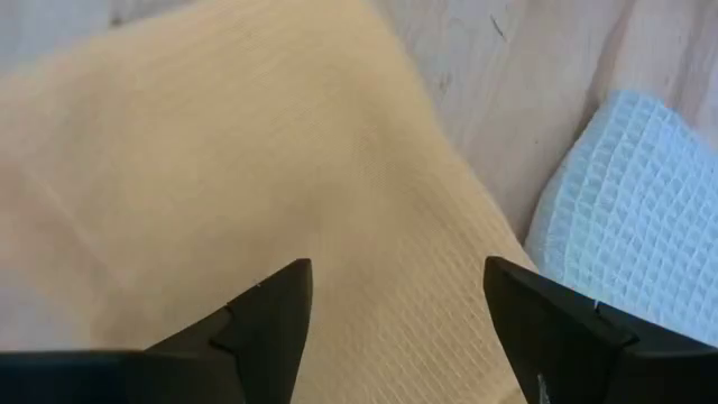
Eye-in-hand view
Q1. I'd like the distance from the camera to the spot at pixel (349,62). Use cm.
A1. 14.6

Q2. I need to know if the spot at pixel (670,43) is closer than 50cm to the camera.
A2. Yes.

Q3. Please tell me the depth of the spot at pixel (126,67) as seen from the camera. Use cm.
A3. 12.4

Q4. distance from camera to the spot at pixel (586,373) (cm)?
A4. 6.5

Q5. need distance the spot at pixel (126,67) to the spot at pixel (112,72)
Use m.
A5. 0.004

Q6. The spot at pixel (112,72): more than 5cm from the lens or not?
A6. Yes.

